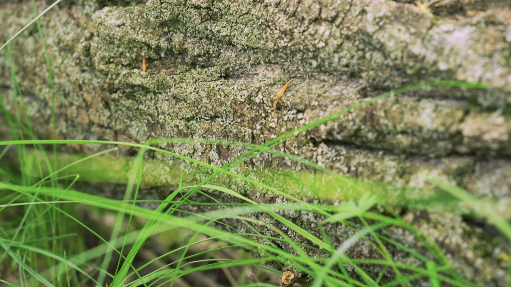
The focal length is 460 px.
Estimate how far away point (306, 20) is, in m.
0.23
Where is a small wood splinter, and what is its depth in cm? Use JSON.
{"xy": [279, 97], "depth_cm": 23.8}
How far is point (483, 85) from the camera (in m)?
0.19
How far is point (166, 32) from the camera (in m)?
0.27
